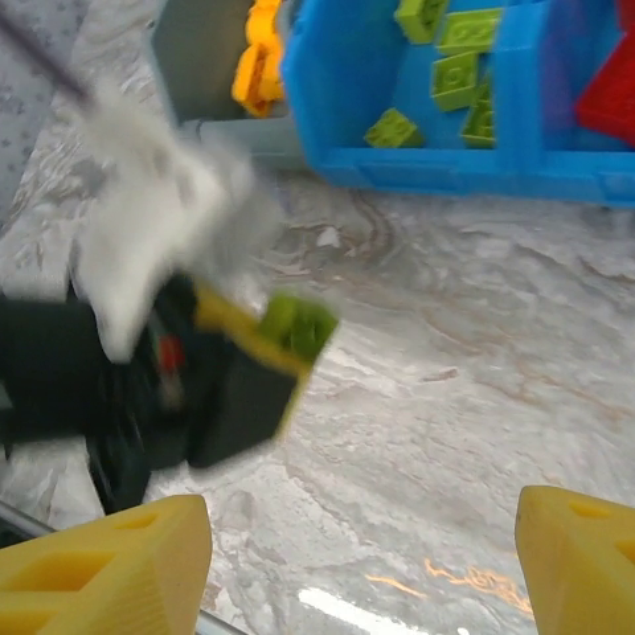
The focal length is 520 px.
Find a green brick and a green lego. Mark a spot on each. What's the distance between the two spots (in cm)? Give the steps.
Green brick: pixel (417, 23), depth ≈ 39.6 cm
Green lego: pixel (453, 76), depth ≈ 37.1 cm
Gap in the image plane ≈ 5.8 cm
Depth gap = 39.6 - 37.1 = 2.5 cm
Distance = √(gap in the image plane² + depth gap²) = √(5.8² + 2.5²) = 6.3 cm
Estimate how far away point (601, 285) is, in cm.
30.6
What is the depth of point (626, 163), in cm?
26.3
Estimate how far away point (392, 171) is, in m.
0.34
